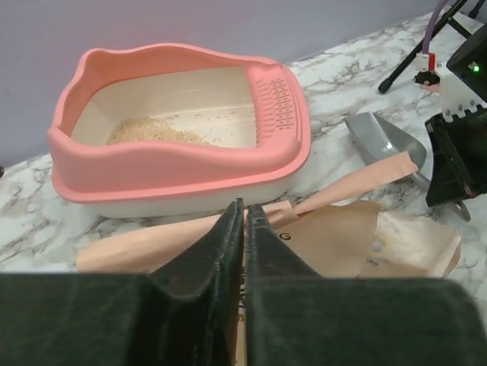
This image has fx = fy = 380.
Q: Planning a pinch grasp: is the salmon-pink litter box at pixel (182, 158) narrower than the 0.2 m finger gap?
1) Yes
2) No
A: 2
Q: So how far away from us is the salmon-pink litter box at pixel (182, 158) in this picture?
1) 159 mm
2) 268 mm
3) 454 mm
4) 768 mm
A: 3
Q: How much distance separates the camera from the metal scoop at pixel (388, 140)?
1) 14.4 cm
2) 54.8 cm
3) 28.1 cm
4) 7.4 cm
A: 2
